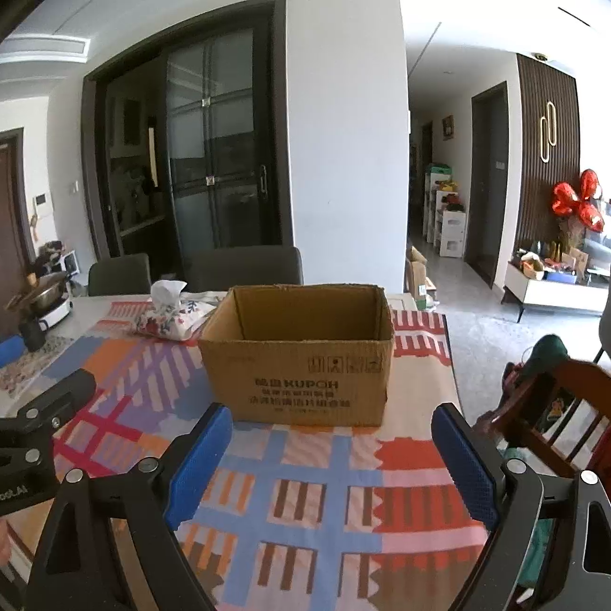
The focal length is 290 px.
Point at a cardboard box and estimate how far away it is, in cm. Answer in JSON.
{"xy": [286, 355], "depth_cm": 31.5}
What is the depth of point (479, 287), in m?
2.60
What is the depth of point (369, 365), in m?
0.32
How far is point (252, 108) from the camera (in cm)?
119.9
